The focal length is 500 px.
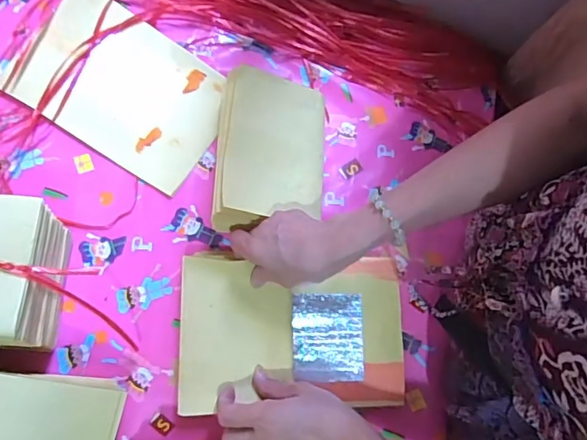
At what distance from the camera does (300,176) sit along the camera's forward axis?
0.541 m

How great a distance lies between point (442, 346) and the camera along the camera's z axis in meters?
0.569

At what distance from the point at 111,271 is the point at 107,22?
294mm

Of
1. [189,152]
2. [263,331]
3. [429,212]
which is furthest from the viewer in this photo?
[189,152]

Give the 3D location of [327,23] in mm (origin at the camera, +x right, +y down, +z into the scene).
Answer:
(43, -249, 627)

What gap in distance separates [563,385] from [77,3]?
0.606 meters

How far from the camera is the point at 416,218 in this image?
0.418 m

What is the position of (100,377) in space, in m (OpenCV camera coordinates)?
(-0.200, 0.163, 0.514)

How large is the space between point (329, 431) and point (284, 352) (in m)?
0.102

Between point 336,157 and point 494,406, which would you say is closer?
point 494,406

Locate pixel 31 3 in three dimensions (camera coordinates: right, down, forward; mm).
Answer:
(-315, -260, 596)

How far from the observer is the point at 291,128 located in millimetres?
546

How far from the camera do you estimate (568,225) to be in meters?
0.305

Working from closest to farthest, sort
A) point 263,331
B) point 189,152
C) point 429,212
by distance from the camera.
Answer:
1. point 429,212
2. point 263,331
3. point 189,152

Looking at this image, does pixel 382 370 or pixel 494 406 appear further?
pixel 382 370

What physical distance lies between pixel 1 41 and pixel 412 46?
500 mm

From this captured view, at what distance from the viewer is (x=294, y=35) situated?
0.623 metres

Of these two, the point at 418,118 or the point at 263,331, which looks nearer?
the point at 263,331

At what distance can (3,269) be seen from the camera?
40.9cm

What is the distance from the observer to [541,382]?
1.031ft

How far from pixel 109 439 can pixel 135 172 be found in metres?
0.283

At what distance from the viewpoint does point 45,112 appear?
0.566 metres

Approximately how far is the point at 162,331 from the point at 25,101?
0.302 metres
